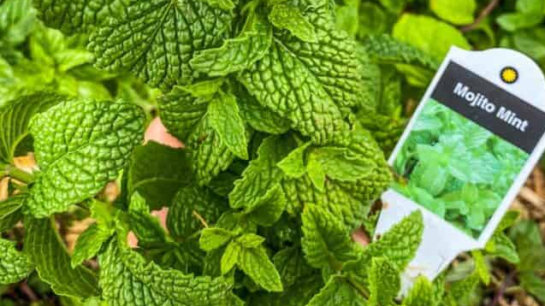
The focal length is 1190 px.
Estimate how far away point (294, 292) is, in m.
0.388
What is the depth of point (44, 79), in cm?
45.5
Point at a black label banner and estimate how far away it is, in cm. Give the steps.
Pixel: (491, 107)
Endpoints: (440, 78), (542, 135)
Span in the image = sqrt((542 - 440)^2 + (135 - 78)^2) = 117 px
True span: about 4.0 cm
Depth = focal length * true span / span in the image = 1190 * 4.0 / 117 = 40.7 cm
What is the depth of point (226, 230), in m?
0.362
